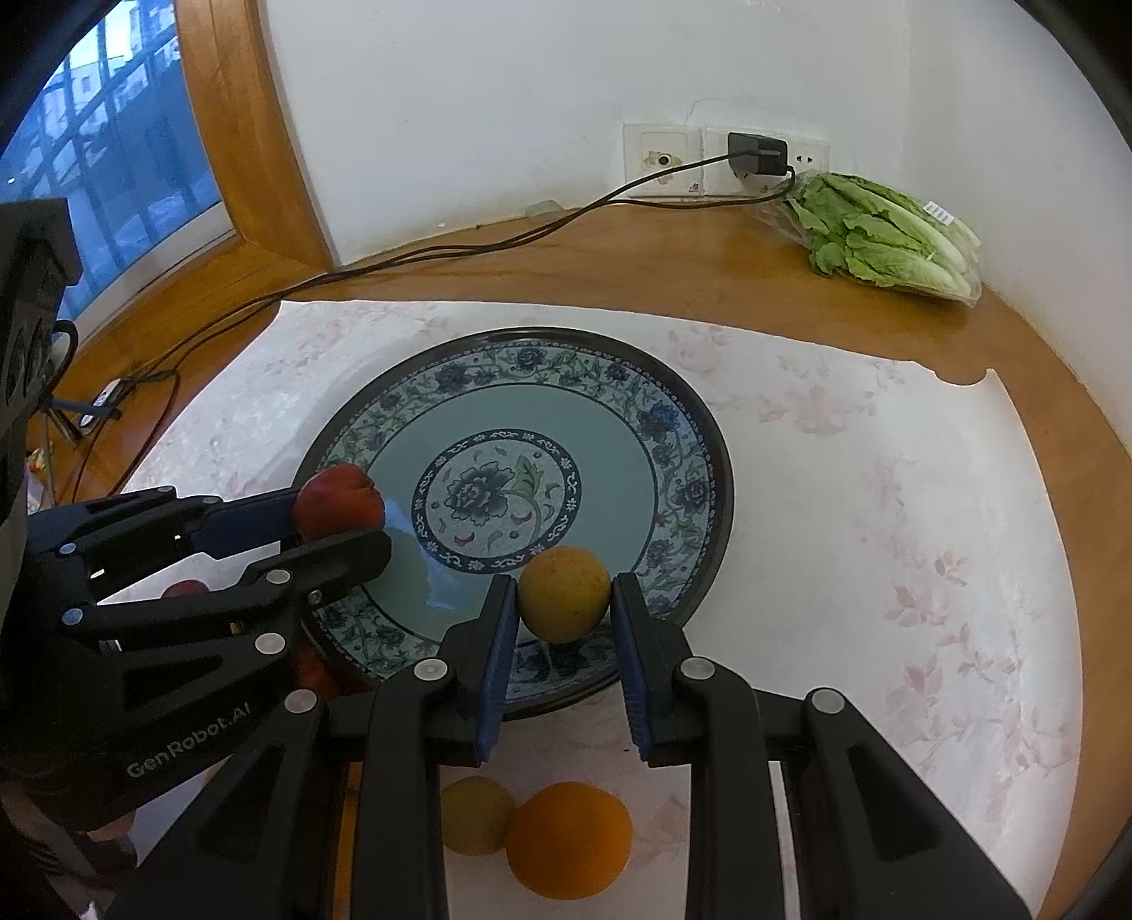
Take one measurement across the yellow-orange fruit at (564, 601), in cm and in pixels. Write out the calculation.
True size ≈ 2.7 cm
Edge pixels: (564, 545), (564, 644)
Size in pixels = 644 - 545 = 99 px
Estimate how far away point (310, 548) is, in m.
0.109
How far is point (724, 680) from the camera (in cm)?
7.1
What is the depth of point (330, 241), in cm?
37.1
